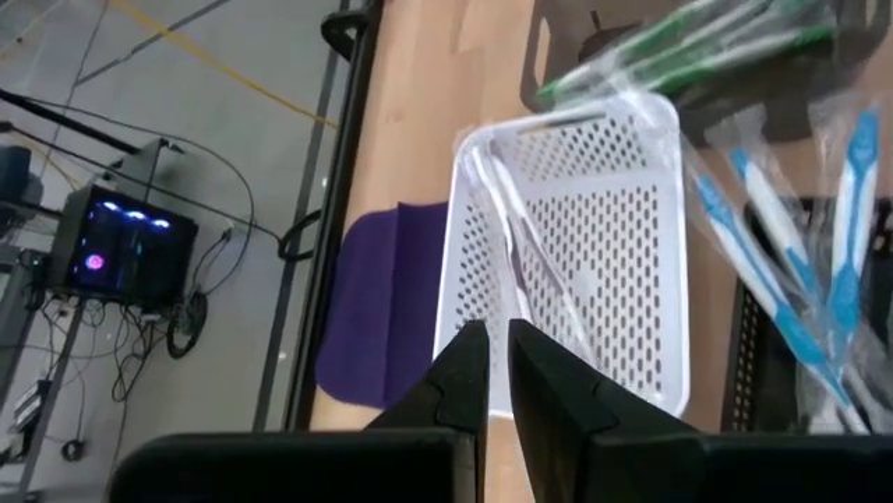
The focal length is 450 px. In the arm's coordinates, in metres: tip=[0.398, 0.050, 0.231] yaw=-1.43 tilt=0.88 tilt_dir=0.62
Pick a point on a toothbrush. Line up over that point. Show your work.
Toothbrush: pixel (854, 208)
Going straight down, the gripper lands at: (639, 405)
Error right in the picture ≈ 0.122 m
Error up in the picture ≈ 0.082 m
Picture right, in the arm's axes = (cos(yaw), sin(yaw)) = (cos(-1.43), sin(-1.43)) = (0.140, -0.990)
Picture up, in the arm's axes = (-sin(yaw), cos(yaw)) = (0.990, 0.140)
Move = error right · picture right + error up · picture up = 0.122 · (0.140, -0.990) + 0.082 · (0.990, 0.140) = (0.098, -0.109) m
Goal = tip + move = (0.398, 0.050) + (0.098, -0.109) = (0.496, -0.059) m
Length of the move = √(0.098² + (-0.109)²) = 0.147 m
Lined up to begin with (within 0.02 m)? 0.147 ≥ 0.02, so no
